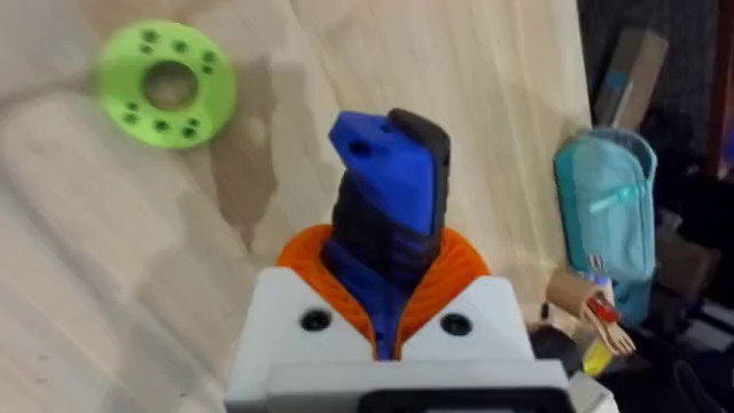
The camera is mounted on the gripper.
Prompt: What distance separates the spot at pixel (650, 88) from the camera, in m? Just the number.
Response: 1.701

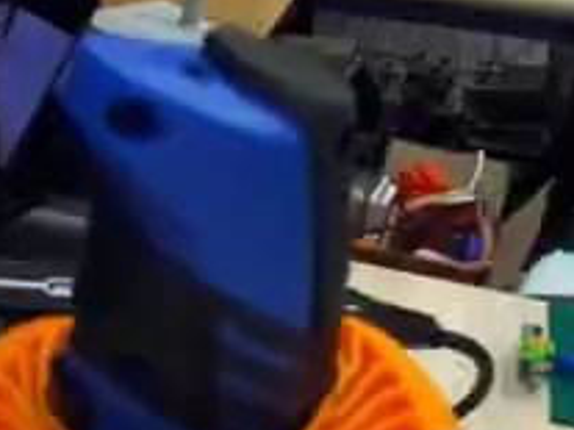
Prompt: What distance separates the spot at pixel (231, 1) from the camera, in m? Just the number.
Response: 1.812

